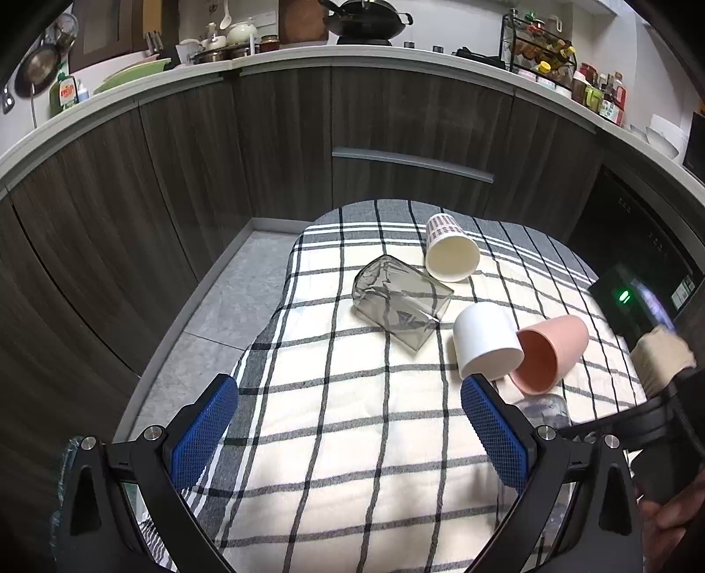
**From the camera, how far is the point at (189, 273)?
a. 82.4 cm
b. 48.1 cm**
a

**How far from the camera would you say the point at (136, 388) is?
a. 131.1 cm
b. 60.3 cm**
b

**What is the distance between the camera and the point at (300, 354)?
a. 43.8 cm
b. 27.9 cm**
b

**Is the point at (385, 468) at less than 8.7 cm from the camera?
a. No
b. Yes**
a

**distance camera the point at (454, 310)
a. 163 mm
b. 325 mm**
b

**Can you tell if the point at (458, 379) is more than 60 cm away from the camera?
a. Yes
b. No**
b

